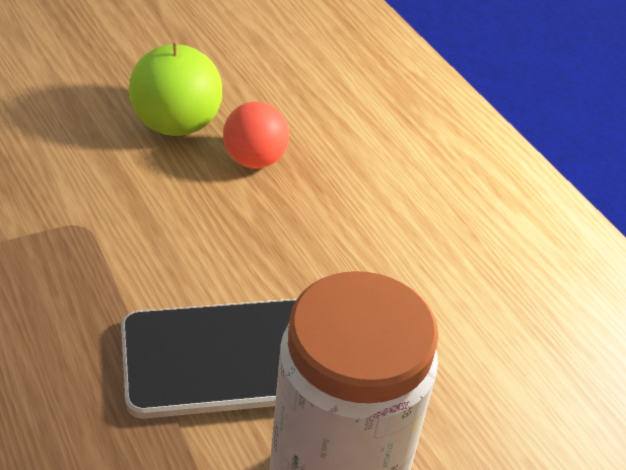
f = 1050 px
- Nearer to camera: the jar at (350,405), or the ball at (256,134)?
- The jar
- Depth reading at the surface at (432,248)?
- ~0.646 metres
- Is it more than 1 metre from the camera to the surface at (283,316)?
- No
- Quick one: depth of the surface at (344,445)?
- ~0.434 metres
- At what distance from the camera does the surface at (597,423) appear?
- ~0.561 metres
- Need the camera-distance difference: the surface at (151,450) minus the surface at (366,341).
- ~0.103 metres
